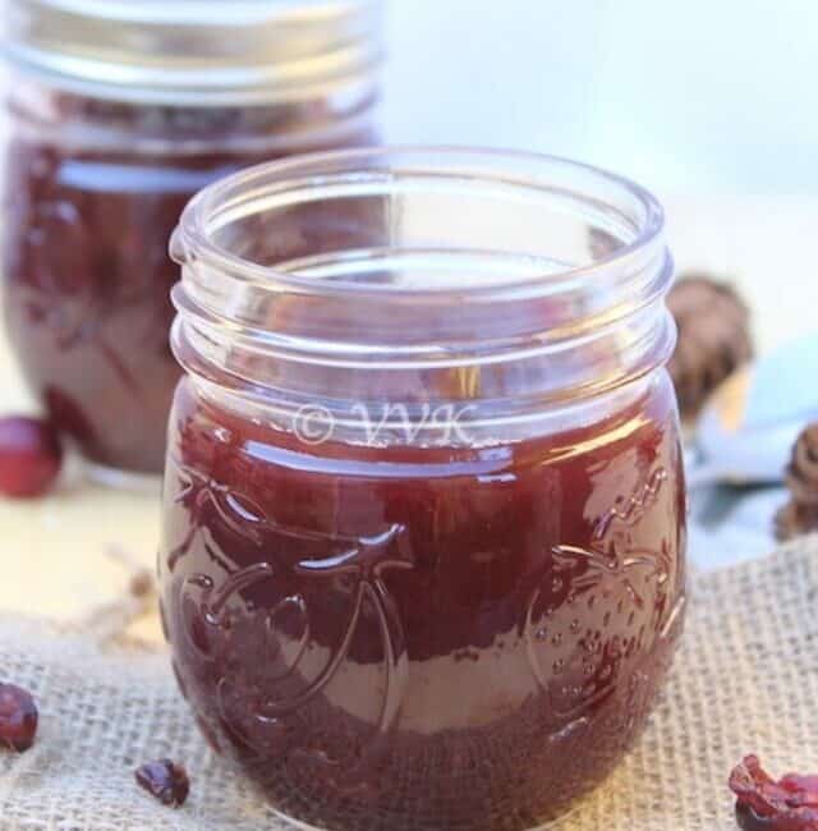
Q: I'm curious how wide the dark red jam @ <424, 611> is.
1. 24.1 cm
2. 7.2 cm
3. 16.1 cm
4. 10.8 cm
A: 2. 7.2 cm
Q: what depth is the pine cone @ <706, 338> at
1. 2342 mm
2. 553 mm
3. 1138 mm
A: 2. 553 mm
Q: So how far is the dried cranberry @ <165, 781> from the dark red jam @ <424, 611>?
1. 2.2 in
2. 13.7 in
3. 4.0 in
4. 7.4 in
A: 1. 2.2 in
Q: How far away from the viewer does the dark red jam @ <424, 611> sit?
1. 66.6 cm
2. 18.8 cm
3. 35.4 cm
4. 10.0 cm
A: 3. 35.4 cm
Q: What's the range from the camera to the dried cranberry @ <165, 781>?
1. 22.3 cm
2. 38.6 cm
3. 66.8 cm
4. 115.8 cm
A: 2. 38.6 cm
